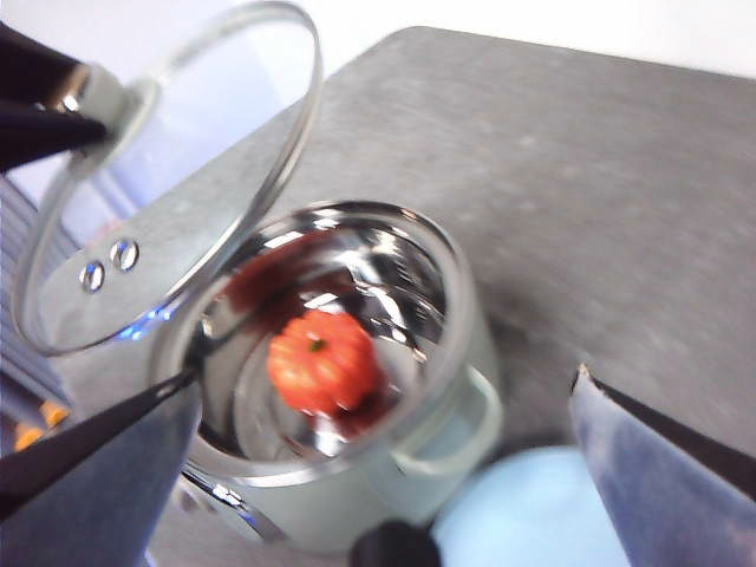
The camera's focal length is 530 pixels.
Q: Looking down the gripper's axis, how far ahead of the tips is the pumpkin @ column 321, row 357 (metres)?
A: 0.221 metres
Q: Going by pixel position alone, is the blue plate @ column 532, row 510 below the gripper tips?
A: yes
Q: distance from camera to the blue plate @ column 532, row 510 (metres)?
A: 0.055 metres
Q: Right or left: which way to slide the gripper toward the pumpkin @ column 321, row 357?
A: left
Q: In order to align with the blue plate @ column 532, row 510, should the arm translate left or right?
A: right
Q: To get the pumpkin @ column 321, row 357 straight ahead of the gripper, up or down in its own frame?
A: down
